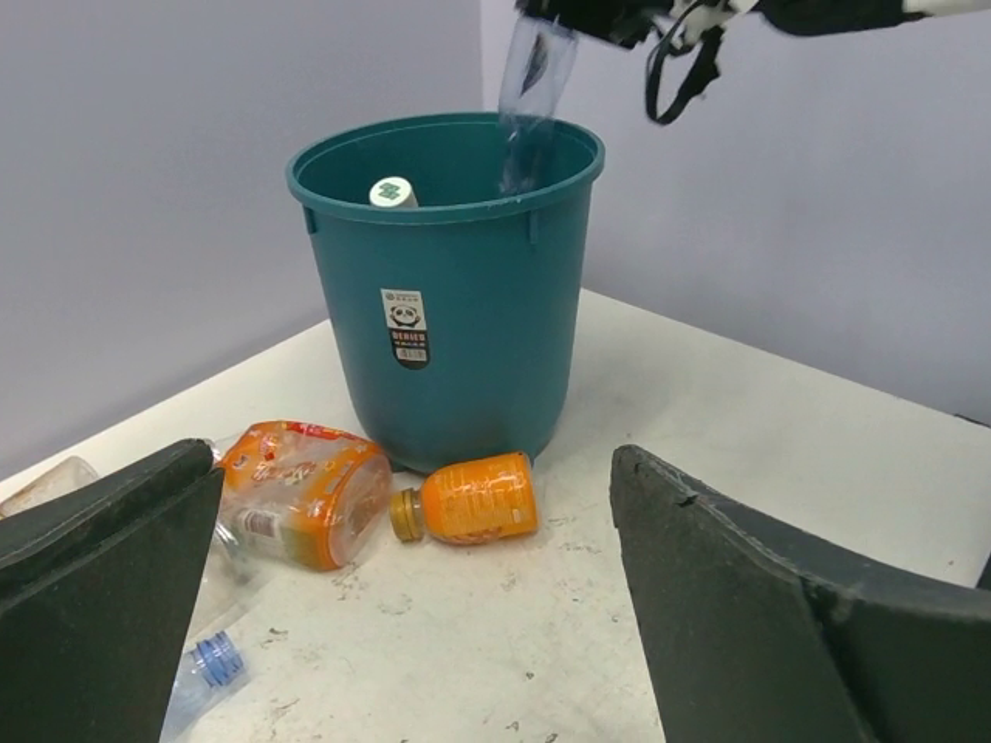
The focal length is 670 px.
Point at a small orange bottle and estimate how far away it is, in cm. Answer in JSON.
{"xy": [471, 506], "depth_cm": 52.1}
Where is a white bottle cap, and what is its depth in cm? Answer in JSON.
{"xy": [394, 192], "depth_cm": 44.9}
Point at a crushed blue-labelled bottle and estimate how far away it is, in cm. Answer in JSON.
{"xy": [211, 669], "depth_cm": 44.1}
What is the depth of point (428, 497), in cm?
53.5
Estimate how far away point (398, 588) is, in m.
0.521
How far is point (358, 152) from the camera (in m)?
0.596
